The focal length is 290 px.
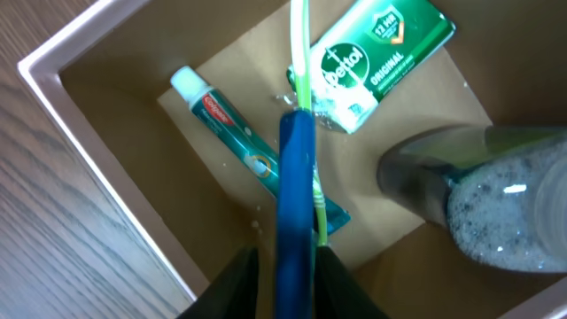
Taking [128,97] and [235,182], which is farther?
[235,182]

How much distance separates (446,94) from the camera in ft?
0.64

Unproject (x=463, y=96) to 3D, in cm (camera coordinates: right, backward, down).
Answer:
(12.5, -19.5, -4.2)

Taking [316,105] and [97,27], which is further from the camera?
[316,105]

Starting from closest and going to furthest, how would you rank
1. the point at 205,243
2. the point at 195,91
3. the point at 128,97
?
the point at 205,243, the point at 128,97, the point at 195,91

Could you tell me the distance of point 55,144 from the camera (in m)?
0.20

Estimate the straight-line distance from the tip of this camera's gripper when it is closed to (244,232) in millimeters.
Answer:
103

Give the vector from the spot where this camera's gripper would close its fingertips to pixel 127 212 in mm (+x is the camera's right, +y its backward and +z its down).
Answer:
(-55, -8, -15)

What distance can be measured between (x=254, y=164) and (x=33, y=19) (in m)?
0.18

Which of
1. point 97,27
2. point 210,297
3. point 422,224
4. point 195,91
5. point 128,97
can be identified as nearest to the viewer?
point 210,297

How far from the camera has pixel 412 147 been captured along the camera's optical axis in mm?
174

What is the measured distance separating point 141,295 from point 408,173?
208mm

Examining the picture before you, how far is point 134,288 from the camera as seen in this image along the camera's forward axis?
0.21 meters

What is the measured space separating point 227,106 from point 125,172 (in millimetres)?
88

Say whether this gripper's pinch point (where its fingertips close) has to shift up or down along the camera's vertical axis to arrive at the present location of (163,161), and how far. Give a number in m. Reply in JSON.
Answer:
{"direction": "up", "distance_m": 0.033}

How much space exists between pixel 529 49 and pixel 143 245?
0.860 feet

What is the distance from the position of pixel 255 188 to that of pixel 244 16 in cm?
11.1

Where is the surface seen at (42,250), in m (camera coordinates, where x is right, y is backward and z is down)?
(-0.179, -0.213, 0.069)

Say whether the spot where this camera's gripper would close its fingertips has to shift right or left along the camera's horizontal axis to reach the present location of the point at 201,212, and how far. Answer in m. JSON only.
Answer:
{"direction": "left", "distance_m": 0.042}

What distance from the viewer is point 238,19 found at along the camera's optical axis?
0.17 metres

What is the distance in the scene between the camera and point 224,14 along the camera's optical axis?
0.499 feet

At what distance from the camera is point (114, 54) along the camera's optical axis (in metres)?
0.12

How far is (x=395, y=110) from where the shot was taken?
0.647 feet

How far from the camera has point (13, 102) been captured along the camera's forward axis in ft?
0.67

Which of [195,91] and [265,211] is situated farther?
[265,211]

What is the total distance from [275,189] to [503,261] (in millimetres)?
120

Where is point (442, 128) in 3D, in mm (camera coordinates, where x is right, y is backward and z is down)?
(108, -191, -20)
